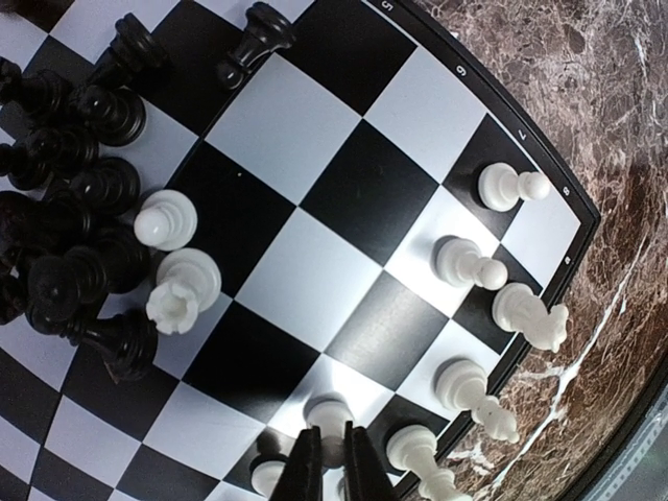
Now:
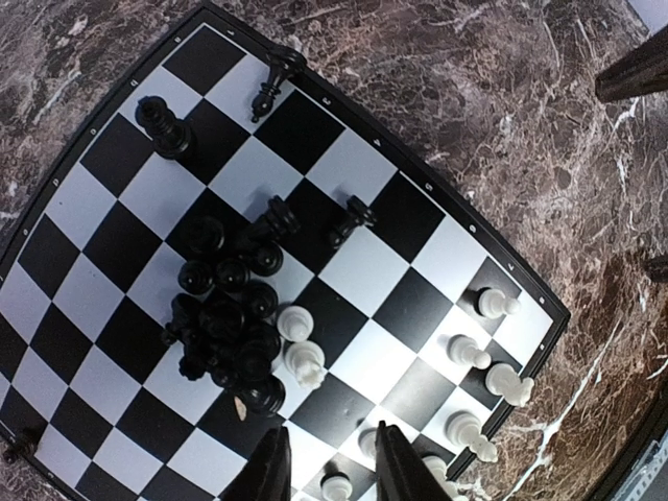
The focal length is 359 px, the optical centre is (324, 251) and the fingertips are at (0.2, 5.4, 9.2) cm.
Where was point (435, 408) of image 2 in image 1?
[417, 354]
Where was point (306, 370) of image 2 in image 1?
[166, 298]
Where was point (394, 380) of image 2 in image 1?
[346, 311]
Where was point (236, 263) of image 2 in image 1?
[74, 131]
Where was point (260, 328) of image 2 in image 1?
[113, 232]
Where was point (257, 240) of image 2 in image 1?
[97, 84]
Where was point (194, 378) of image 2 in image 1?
[5, 321]
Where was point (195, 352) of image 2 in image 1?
[5, 279]
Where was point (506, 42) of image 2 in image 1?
out of view
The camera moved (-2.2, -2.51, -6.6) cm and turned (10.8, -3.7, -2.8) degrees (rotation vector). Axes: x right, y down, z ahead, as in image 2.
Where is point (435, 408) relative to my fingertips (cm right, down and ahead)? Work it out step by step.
In image 1: (417, 354)
Lens distortion: too large to triangulate
Depth by eye: about 17.0 cm
Right of the camera: about 5.8 cm
Down from the camera: about 8.2 cm
From the fingertips = (right, down, depth) - fingertips = (5.8, 8.2, 17.0) - (0.2, 5.4, 9.2) = (5.6, 2.8, 7.8) cm
Between the fingers? no
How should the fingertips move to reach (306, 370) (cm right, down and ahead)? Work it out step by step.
In image 1: (166, 298)
Lens distortion: small
Corrected for the turn = (166, 298) rotated by (-10.8, 3.7, 2.8) degrees = (183, 360)
Parallax in x = 183 - 306 = -123 px
Pixels from centre = 183 - 324 = -141 px
Depth = (focal length * move right - pixels from centre * move ahead) / parallax = (359 * (-2.2) - (-141) * (-6.6)) / (-123) = (-789.8 - 930.6) / (-123) = -1720.4 / (-123) = 14.0 cm
Right of the camera: about -0.7 cm
Down from the camera: about 4.8 cm
From the fingertips = (right, down, depth) - fingertips = (-0.7, 4.8, 14.0) - (0.2, 5.4, 9.2) = (-0.9, -0.6, 4.8) cm
Between the fingers? no
